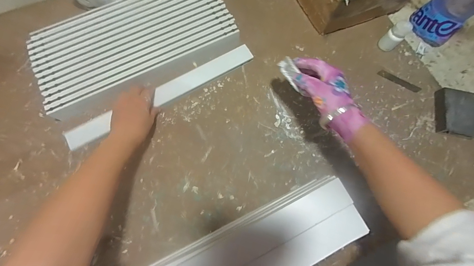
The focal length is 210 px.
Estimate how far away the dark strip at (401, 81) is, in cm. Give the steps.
Opposite edges: (378, 71), (419, 91)
Actual size ~ 10.3 cm
Size in the image = sqrt((419 - 378)**2 + (91 - 71)**2) = 46 px
Distance from the camera = focal length * actual size / size in the image = 210 * 10.3 / 46 = 47.0 cm
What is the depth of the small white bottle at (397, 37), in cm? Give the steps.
Opposite edges: (409, 21), (381, 49)
Actual size ~ 8.9 cm
Size in the image = sqrt((409 - 381)**2 + (49 - 21)**2) = 40 px
Distance from the camera = focal length * actual size / size in the image = 210 * 8.9 / 40 = 46.7 cm
